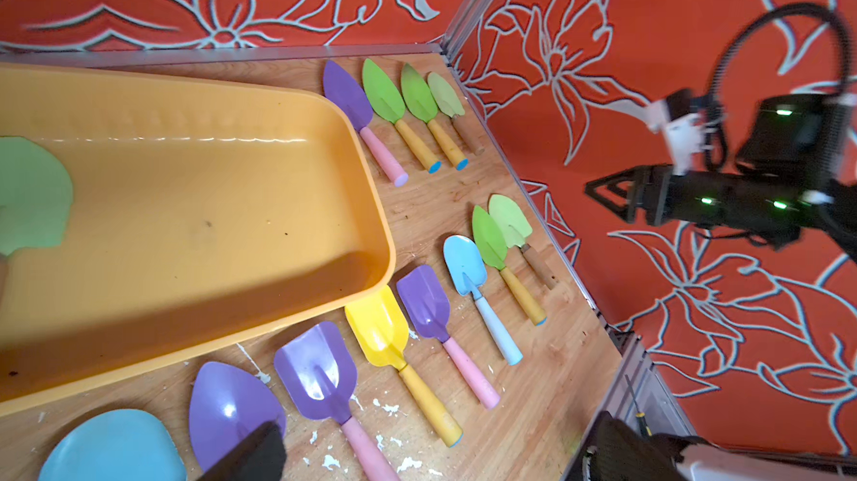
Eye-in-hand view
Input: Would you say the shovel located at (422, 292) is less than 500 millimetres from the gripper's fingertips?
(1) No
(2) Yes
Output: 2
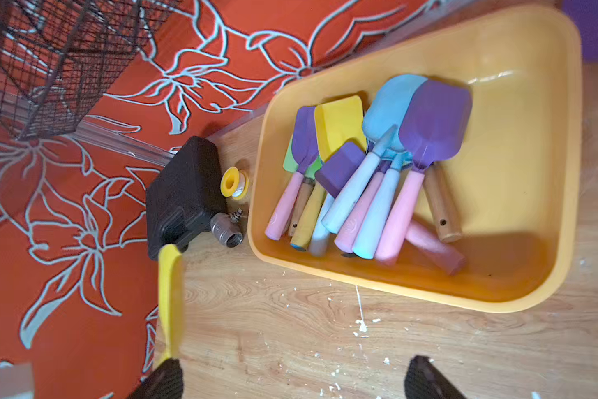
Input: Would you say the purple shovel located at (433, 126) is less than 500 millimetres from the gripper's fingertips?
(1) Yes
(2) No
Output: 1
